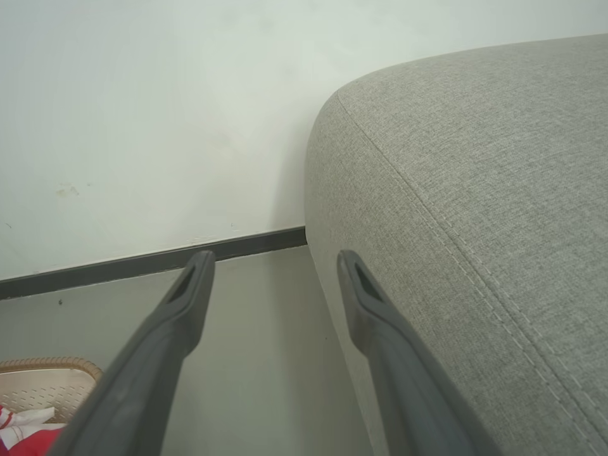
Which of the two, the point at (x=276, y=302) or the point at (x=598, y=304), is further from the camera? point at (x=276, y=302)
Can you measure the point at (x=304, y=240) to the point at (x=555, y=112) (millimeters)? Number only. 430
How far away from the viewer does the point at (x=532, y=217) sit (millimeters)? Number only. 148
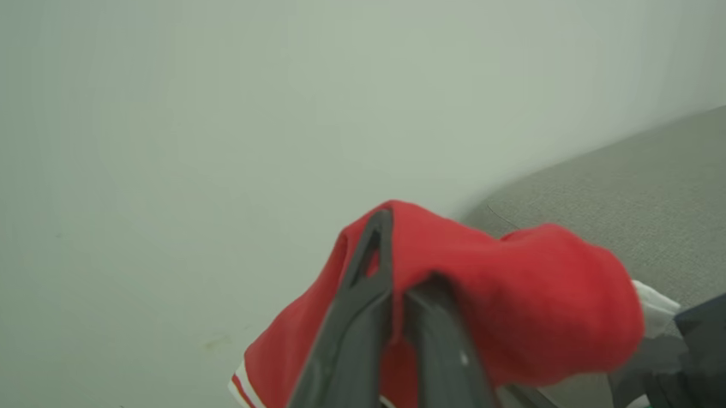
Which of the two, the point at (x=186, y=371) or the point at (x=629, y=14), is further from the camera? point at (x=629, y=14)
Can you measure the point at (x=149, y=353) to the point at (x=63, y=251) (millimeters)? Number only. 167
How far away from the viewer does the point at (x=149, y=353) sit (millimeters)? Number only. 509
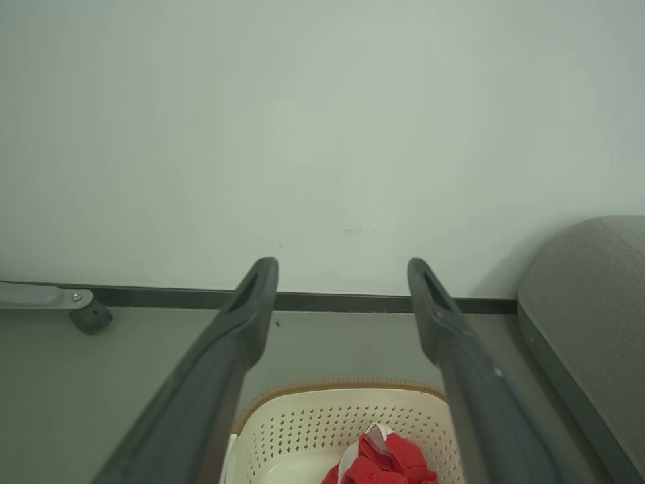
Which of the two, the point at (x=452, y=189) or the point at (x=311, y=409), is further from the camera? point at (x=452, y=189)
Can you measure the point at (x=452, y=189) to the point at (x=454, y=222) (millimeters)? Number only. 69
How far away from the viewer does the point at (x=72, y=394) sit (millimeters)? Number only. 468
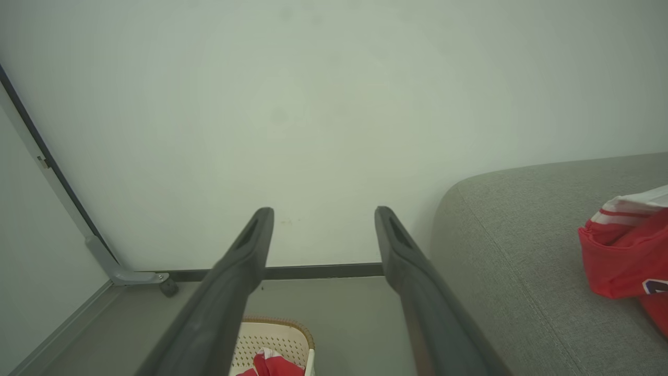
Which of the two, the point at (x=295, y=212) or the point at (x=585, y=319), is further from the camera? point at (x=295, y=212)
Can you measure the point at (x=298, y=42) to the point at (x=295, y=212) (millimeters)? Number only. 374
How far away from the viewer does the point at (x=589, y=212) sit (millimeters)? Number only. 299
